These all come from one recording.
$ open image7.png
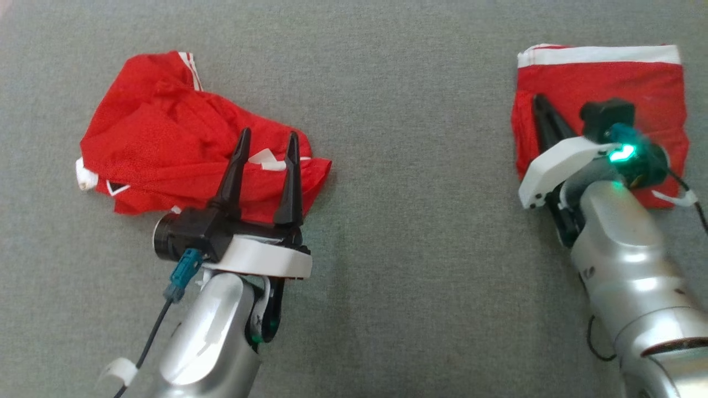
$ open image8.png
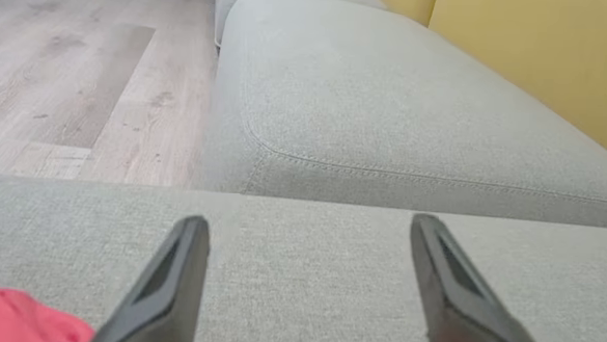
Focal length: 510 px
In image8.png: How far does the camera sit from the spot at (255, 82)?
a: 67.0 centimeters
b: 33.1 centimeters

a

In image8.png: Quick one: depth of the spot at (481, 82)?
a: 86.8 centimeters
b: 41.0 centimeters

a

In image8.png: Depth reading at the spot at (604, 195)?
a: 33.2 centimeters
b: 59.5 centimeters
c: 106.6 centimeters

b

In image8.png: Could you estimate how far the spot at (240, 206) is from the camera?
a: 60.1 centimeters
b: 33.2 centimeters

b

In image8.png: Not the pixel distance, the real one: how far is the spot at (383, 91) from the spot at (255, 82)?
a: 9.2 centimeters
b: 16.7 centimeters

b

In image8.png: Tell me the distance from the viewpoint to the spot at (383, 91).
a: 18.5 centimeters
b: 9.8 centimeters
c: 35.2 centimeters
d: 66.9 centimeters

d

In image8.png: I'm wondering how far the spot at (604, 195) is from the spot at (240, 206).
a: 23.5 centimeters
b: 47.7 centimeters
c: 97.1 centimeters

b

